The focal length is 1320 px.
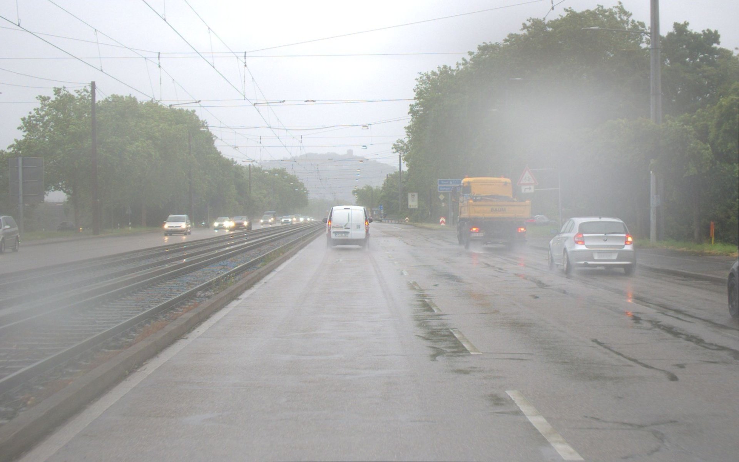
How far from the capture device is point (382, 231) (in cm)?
5289

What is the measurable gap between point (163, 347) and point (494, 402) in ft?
14.6

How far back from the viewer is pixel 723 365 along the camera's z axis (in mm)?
13281

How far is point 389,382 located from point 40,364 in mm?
4878

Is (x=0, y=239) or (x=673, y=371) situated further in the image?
(x=0, y=239)

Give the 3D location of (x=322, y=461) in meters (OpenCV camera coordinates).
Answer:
(-0.28, 1.45, 8.21)

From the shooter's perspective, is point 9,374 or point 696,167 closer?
point 9,374

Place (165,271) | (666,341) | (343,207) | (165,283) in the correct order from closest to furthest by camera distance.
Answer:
(666,341), (165,283), (165,271), (343,207)

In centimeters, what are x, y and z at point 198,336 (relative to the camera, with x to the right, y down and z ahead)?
(-205, 133, 1606)

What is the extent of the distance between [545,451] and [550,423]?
1.22m

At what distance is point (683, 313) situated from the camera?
65.1 ft

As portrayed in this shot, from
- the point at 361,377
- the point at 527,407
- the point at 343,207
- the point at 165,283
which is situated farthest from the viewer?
the point at 343,207

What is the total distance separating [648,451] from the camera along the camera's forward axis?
27.8ft

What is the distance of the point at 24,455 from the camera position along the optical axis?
8076 mm

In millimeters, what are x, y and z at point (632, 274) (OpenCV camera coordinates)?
(6296, 1138, 31307)

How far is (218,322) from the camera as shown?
59.6ft

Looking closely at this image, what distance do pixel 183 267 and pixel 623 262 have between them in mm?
13174

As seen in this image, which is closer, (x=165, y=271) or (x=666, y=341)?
(x=666, y=341)

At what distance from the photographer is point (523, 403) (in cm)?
1061

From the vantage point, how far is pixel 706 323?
59.5ft

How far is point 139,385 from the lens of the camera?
38.2 ft

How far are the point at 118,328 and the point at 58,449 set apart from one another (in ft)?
36.7

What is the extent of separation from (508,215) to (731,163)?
10936mm
